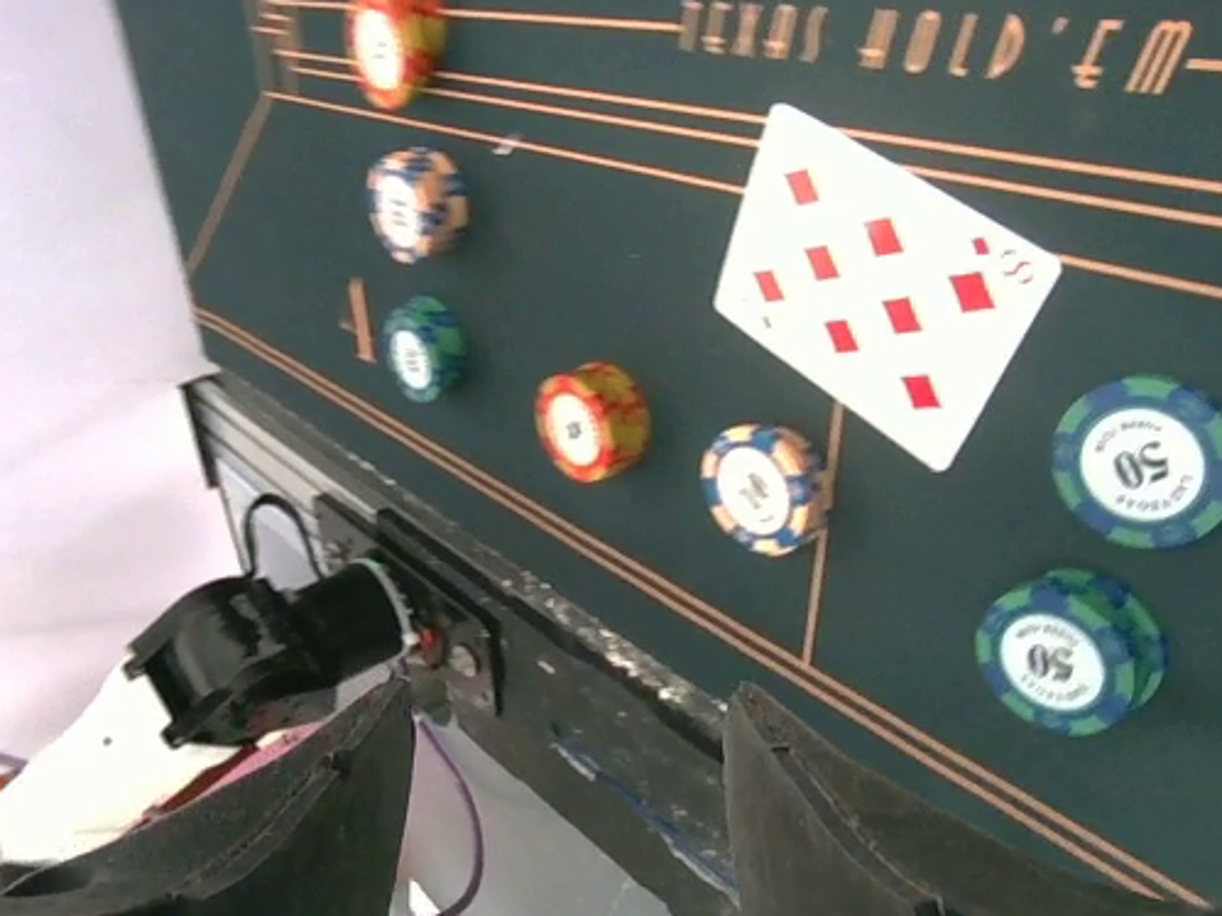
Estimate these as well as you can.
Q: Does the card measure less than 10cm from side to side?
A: Yes
